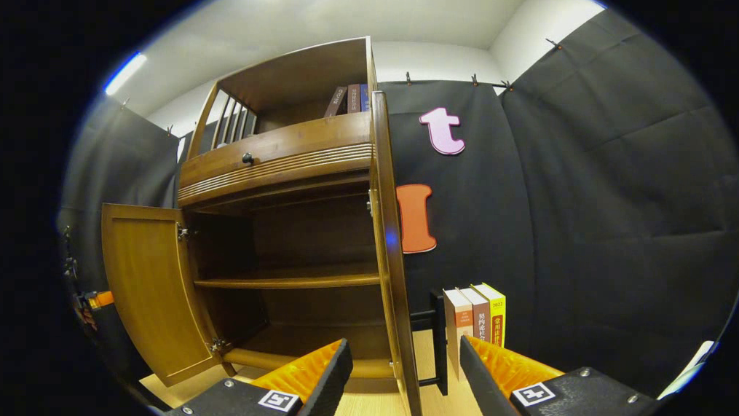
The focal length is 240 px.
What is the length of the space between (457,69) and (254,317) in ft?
7.257

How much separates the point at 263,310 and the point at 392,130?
1.063 metres

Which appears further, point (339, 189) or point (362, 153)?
point (339, 189)

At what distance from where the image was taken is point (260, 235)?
2.734 feet

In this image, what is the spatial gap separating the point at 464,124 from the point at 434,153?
260 mm

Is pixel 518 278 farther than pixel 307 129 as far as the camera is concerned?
Yes

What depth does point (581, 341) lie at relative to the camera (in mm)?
476

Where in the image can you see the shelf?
[290, 282]

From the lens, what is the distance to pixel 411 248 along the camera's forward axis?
95.8 centimetres

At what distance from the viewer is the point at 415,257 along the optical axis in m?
0.955

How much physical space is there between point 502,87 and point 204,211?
5.315 feet

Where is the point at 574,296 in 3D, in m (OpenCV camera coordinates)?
(0.811, 0.379, 0.590)

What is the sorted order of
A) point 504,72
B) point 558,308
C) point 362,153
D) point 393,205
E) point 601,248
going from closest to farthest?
point 393,205 < point 362,153 < point 601,248 < point 558,308 < point 504,72

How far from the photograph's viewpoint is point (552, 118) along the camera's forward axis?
724 millimetres

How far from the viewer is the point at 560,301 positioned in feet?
2.159

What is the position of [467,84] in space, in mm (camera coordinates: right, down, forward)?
(534, -849, 1100)

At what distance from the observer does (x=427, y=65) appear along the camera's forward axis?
1.397 metres

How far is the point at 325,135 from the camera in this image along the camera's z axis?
478mm
